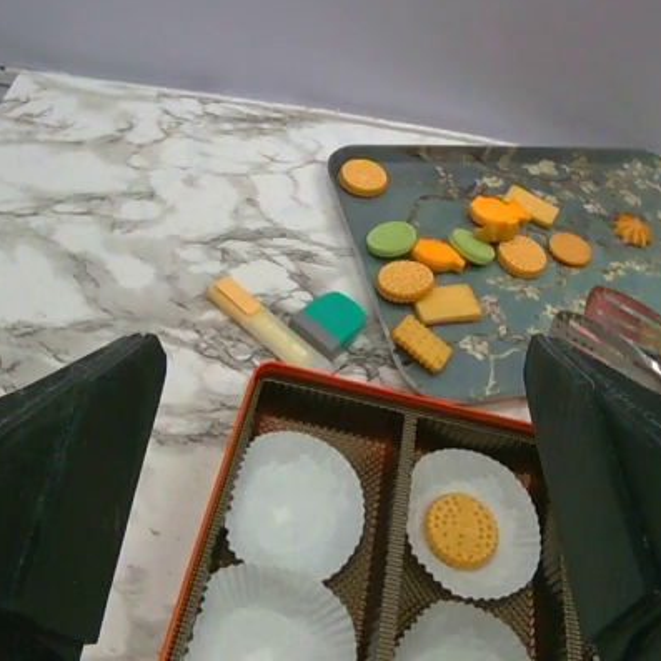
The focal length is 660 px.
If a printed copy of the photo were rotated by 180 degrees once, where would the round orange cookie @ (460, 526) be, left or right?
left

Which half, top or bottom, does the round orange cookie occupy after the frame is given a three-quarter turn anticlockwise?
bottom

